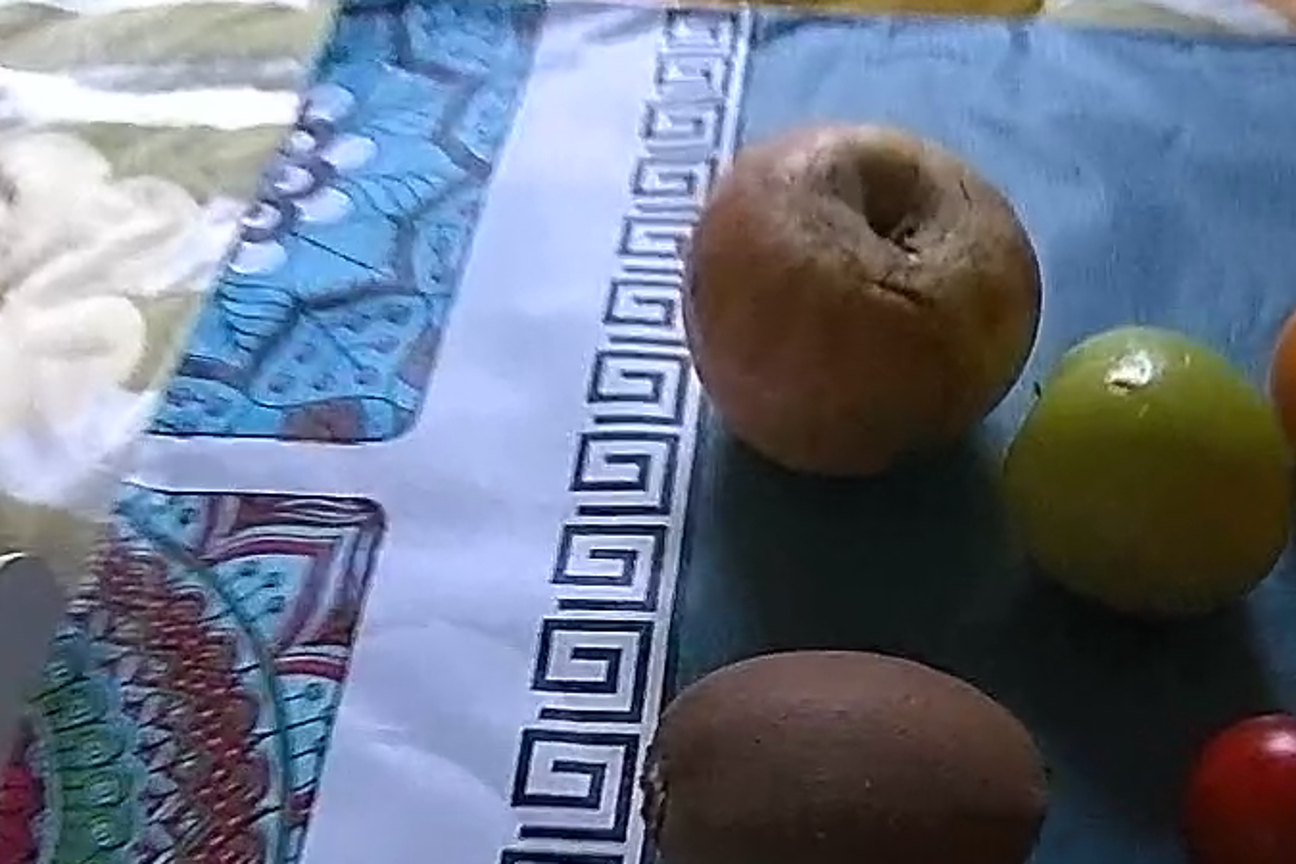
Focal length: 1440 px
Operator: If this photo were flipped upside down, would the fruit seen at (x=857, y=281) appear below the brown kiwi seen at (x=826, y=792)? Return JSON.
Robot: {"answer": "yes"}
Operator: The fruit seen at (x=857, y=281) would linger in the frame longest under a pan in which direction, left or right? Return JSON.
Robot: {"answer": "right"}
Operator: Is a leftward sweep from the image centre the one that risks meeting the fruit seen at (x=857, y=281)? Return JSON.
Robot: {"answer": "no"}
